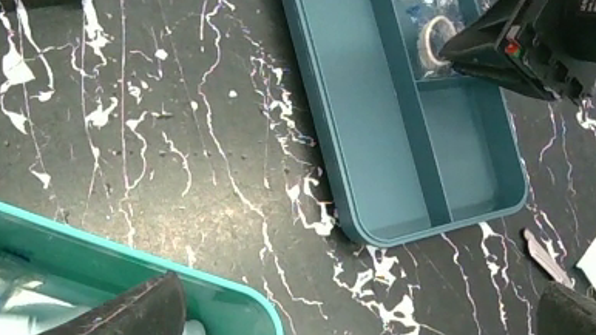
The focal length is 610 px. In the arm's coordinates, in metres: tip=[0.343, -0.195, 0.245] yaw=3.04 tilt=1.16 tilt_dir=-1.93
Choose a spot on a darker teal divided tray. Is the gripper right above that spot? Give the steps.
Darker teal divided tray: at (422, 155)
Going straight down, the gripper lands at: (158, 326)
Offset right in the image ≈ 0.170 m
Offset up in the image ≈ 0.127 m
Image right, in the arm's axes = (cos(yaw), sin(yaw)) = (cos(3.04), sin(3.04)) = (-0.995, 0.101)
Image up, in the arm's axes = (-sin(yaw), cos(yaw)) = (-0.101, -0.995)
Move = offset right × image right + offset up × image up = 0.170 × (-0.995, 0.101) + 0.127 × (-0.101, -0.995) = (-0.182, -0.109) m
Goal = tip + move = (0.343, -0.195) + (-0.182, -0.109) = (0.161, -0.304) m
Distance to move = √((-0.182)² + (-0.109)²) = 0.212 m
Lined up (within 0.02 m)? 0.212 ≥ 0.02, so no
